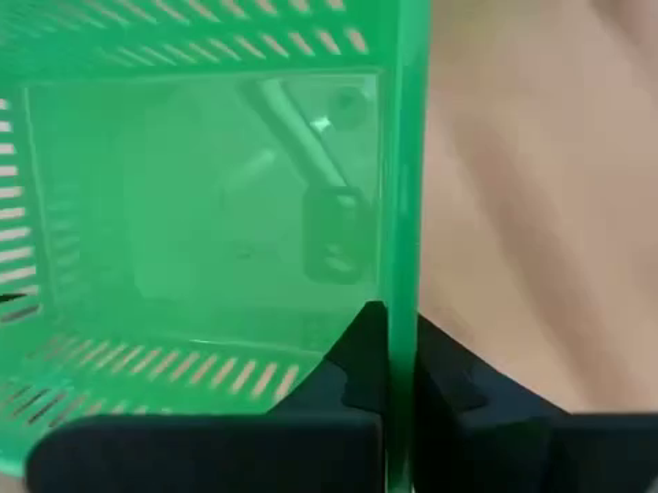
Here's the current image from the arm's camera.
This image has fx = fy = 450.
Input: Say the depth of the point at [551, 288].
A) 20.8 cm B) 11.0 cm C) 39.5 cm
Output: A
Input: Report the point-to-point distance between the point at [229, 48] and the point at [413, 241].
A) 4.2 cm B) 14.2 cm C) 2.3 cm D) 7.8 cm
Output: B
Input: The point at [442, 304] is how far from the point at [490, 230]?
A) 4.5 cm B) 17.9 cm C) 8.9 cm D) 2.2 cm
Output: A
